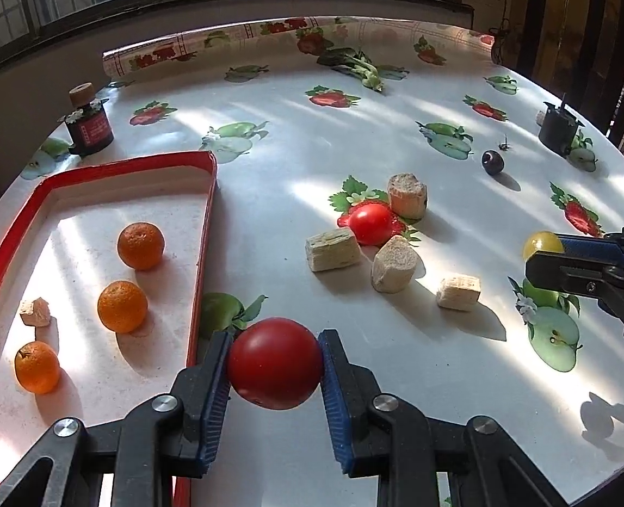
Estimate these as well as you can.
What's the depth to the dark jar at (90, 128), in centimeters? 34.1 cm
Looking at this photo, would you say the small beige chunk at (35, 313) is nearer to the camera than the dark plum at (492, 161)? yes
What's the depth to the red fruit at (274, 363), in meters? 0.099 m
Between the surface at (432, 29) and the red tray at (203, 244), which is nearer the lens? the red tray at (203, 244)
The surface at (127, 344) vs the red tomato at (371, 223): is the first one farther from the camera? no
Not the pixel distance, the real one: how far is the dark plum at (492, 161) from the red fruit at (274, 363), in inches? 13.5 in
